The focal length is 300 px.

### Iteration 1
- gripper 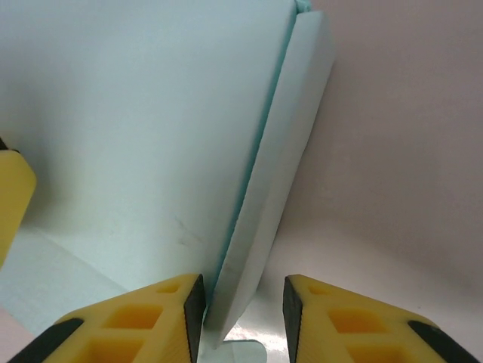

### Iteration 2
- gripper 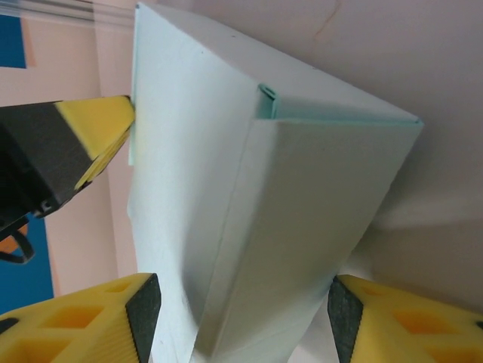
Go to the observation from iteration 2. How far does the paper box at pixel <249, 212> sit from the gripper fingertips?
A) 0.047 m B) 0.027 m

A) 0.047 m

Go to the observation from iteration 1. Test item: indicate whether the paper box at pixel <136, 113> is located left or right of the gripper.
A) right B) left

B) left

